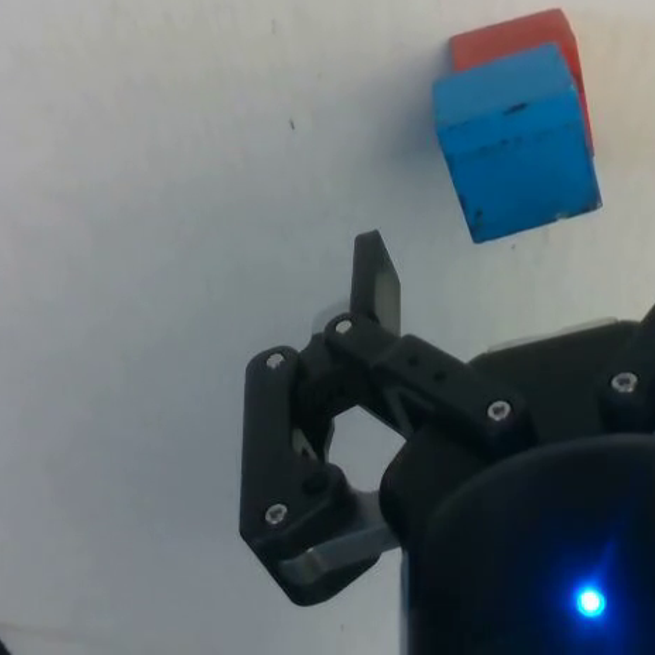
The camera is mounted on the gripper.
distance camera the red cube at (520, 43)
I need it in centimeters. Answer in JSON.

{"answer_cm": 34}

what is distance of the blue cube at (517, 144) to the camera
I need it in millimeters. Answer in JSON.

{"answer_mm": 296}

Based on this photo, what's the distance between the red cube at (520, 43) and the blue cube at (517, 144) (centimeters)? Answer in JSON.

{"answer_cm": 7}

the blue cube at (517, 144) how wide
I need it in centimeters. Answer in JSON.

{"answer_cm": 5}

